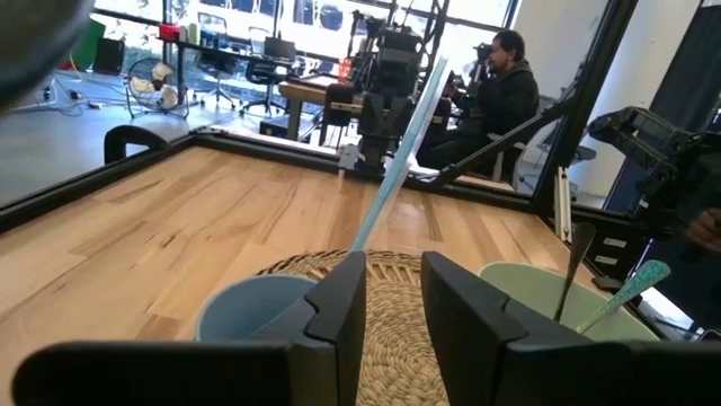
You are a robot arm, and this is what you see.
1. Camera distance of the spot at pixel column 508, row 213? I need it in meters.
0.73
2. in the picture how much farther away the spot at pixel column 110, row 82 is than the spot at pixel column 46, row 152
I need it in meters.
1.68
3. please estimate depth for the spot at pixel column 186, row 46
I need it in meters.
3.82
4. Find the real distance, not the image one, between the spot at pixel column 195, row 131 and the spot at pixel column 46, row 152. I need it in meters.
2.56
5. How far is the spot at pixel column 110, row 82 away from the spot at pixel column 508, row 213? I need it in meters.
4.95
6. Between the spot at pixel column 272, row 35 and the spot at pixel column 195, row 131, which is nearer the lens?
spot at pixel column 195, row 131
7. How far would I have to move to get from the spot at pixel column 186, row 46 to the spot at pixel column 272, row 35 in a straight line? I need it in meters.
0.92
